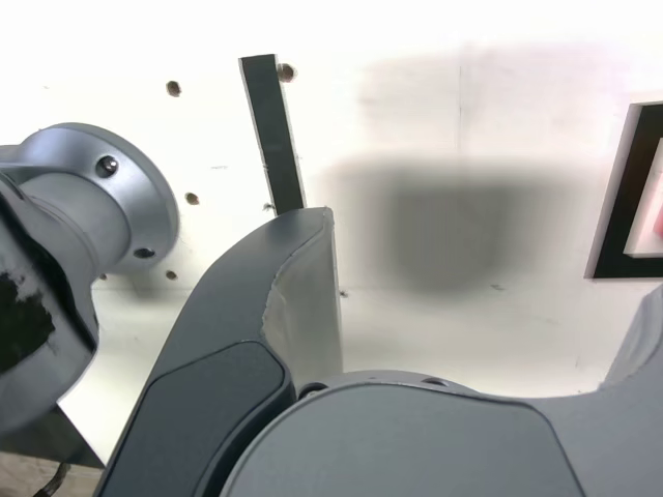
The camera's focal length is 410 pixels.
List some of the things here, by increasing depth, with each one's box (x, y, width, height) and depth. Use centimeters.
- black strip: [587, 104, 76, 175], 21.0 cm
- black strip: [240, 54, 65, 160], 21.3 cm

